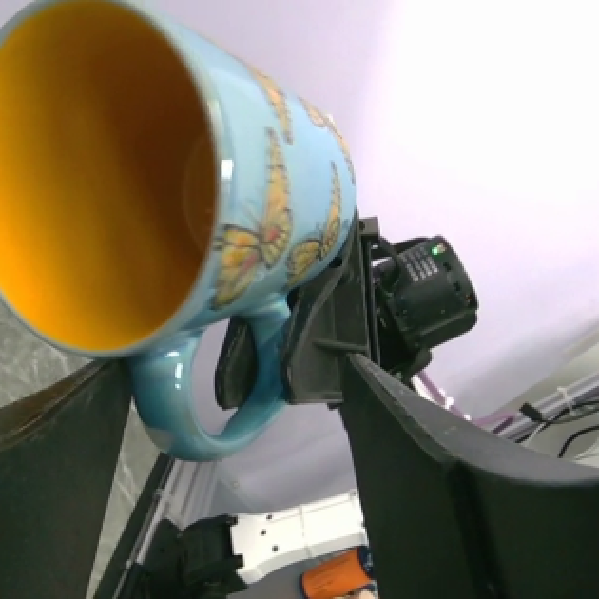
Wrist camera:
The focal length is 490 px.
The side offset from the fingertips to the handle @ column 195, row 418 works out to 0.4 inches left.
